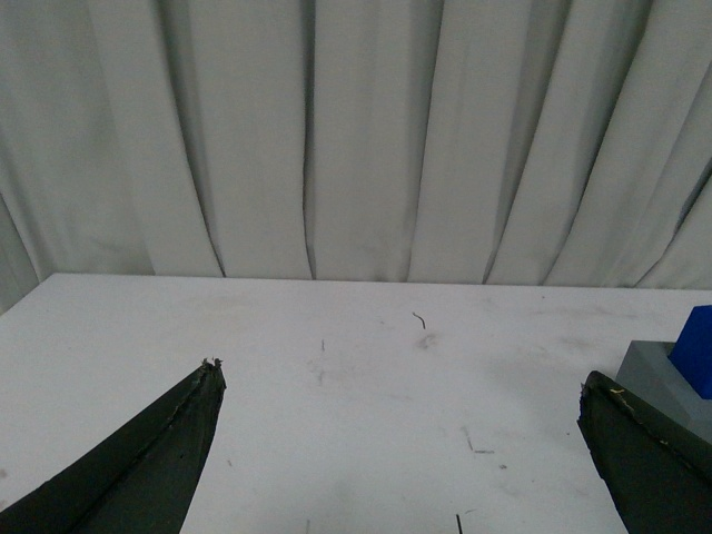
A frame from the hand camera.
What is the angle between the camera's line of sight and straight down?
59 degrees.
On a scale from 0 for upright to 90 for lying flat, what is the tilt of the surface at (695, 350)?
1 degree.
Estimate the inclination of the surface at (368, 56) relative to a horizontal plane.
86 degrees.
